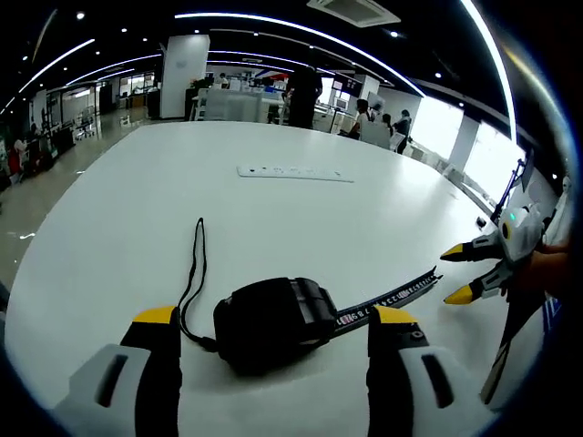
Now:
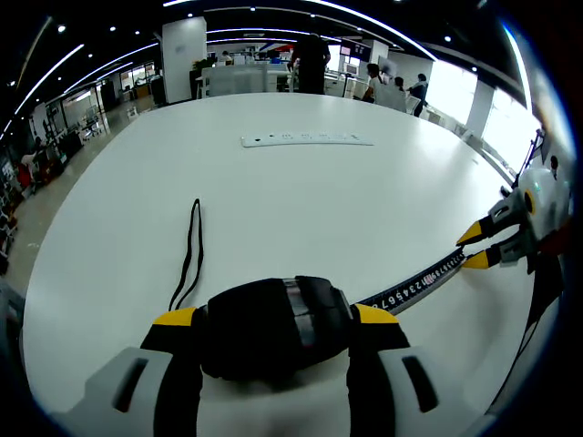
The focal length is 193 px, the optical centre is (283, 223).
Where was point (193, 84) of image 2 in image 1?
[188, 102]
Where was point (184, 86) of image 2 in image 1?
[179, 103]
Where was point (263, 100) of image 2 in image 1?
[256, 130]
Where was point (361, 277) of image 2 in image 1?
[341, 292]
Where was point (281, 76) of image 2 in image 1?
[273, 105]
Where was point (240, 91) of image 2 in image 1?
[233, 117]
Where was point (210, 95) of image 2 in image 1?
[204, 116]
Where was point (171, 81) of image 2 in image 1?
[168, 96]
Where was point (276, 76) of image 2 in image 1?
[268, 105]
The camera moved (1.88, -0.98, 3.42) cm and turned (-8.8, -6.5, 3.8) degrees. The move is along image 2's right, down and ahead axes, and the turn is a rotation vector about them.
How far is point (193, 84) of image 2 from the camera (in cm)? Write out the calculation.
In image 1: (188, 102)
Lens distortion: too large to triangulate
Depth ~ 344.3 cm
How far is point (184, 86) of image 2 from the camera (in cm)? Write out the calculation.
In image 1: (179, 103)
Lens distortion: too large to triangulate
Depth ~ 347.0 cm
